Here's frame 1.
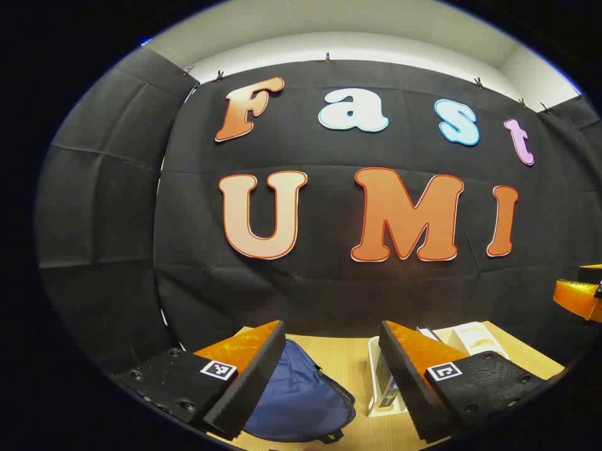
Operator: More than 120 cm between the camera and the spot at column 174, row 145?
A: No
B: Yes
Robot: A
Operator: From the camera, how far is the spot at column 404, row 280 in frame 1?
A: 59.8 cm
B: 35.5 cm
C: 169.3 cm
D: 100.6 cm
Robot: A
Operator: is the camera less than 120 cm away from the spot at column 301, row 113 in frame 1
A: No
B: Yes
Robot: B
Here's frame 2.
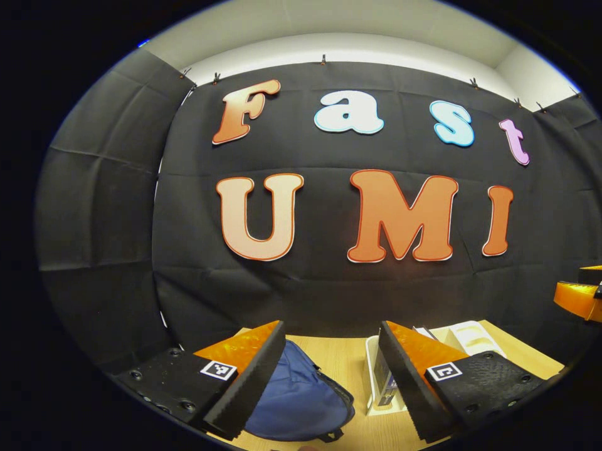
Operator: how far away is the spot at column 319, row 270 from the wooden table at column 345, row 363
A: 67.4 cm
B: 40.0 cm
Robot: B
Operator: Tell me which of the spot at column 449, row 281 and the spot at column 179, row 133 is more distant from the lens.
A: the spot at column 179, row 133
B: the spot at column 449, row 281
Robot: A
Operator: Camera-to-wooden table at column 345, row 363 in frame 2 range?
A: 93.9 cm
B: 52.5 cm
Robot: B
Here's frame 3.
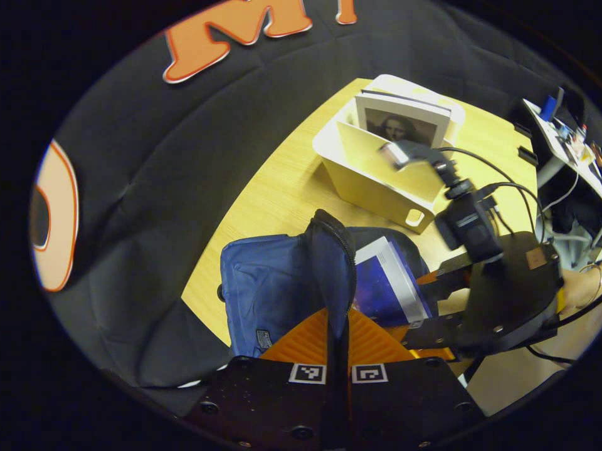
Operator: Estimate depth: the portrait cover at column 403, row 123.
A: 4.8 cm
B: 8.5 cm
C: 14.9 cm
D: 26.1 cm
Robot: D
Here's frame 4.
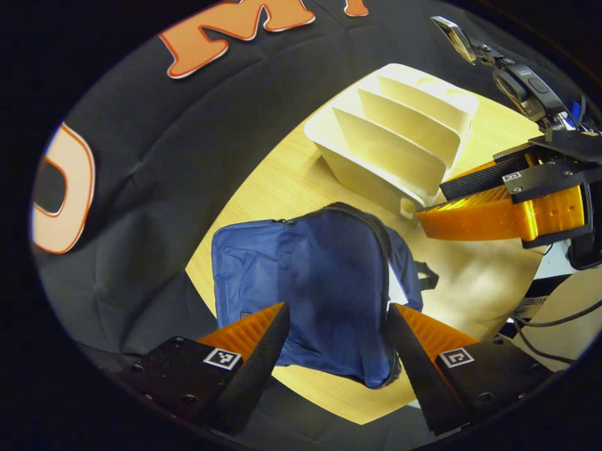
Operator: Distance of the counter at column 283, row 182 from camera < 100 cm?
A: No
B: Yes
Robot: B
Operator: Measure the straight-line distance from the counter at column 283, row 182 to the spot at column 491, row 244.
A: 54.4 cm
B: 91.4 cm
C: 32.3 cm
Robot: A
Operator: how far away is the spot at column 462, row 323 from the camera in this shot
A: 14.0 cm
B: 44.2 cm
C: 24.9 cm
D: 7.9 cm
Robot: C
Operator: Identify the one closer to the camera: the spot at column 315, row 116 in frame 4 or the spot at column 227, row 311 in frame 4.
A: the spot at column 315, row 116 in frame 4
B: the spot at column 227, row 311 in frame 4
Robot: A
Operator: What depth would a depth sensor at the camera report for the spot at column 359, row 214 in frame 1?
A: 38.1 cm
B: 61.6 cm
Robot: B
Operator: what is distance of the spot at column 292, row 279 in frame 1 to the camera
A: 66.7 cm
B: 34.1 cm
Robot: A
